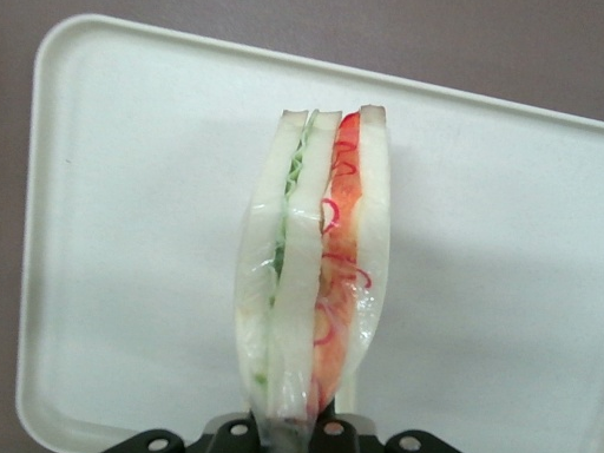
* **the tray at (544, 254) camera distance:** 26.2 centimetres.
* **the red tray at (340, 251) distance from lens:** Red tray not found.
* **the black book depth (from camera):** Not in frame.
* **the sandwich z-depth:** 15.7 centimetres.
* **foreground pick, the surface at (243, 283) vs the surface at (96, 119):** The surface at (243, 283).
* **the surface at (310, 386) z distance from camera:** 13.5 centimetres.
